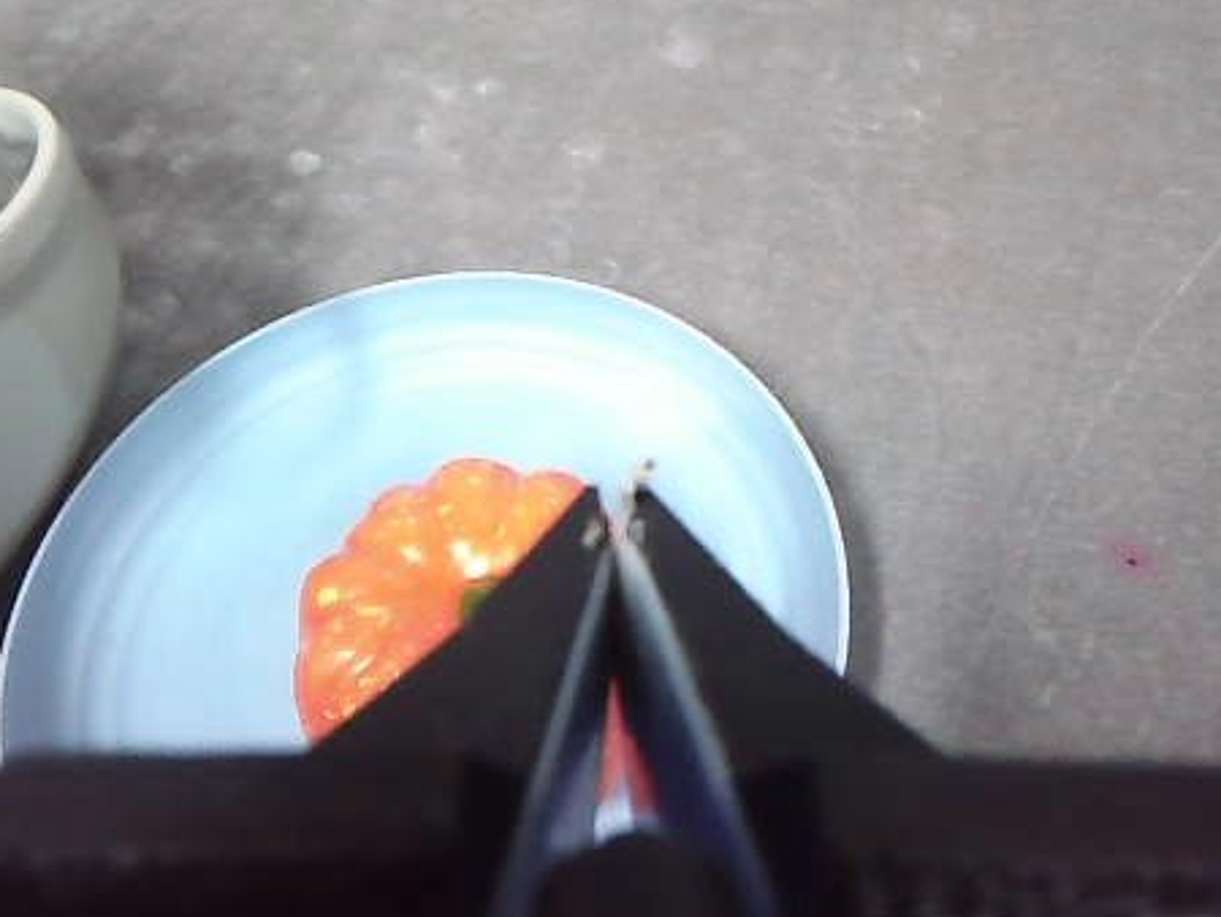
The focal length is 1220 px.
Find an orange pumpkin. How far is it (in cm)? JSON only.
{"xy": [435, 543], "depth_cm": 26.1}
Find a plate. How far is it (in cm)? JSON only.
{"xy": [150, 638], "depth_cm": 31.1}
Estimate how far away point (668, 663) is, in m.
0.091
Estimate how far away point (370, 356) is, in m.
0.355
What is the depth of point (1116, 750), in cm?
27.6
